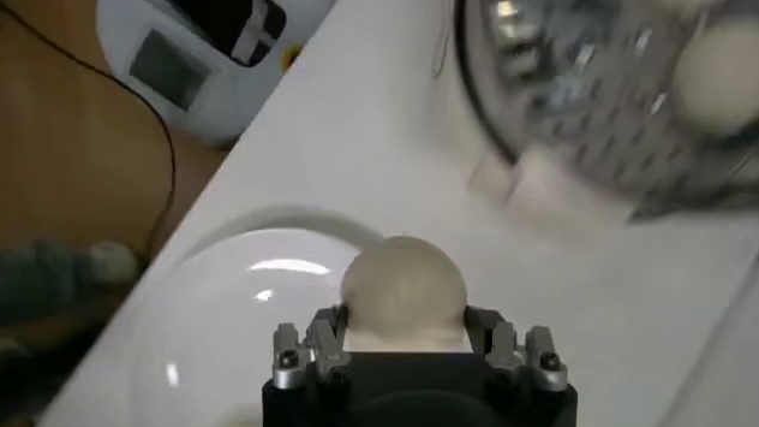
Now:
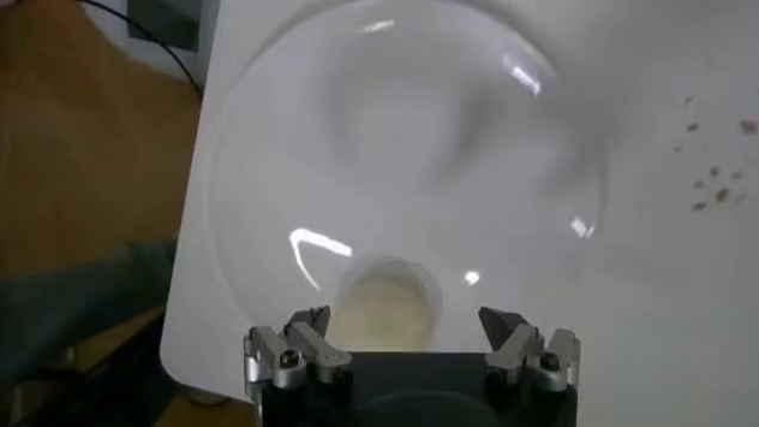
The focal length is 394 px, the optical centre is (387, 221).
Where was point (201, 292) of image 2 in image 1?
[101, 386]
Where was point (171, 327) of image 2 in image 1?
[59, 407]
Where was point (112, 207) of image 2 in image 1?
[34, 196]
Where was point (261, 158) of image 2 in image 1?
[197, 304]
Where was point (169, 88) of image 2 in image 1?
[146, 115]
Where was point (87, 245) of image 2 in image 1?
out of view
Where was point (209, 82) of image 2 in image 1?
[181, 229]
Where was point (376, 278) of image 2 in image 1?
[250, 421]
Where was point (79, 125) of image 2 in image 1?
[38, 110]
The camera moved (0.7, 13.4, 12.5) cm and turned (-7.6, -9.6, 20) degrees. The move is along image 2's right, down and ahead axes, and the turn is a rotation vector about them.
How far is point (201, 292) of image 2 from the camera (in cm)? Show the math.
In image 1: (101, 386)
Lens distortion: small
Without the rotation = (101, 386) rotated by (7.6, 9.6, -20) degrees = (255, 382)
Shift in y = 382 − 292 = 90 px
Pixels from centre = 382 − 221 = 161 px
Depth = (focal length × move down − pixels from centre × move ahead) ÷ shift = (394 × 13.4 − 161 × 12.5) ÷ 90 = (5279.6 − 2012.5) ÷ 90 = 3267.1 ÷ 90 = 36.3 cm
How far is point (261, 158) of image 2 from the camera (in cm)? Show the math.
In image 1: (197, 304)
Lens distortion: small
Without the rotation = (197, 304) rotated by (7.6, 9.6, -20) degrees = (303, 292)
Shift in y = 292 − 158 = 134 px
Pixels from centre = 292 − 221 = 71 px
Depth = (focal length × move down − pixels from centre × move ahead) ÷ shift = (394 × 13.4 − 71 × 12.5) ÷ 134 = (5279.6 − 887.5) ÷ 134 = 4392.1 ÷ 134 = 32.8 cm
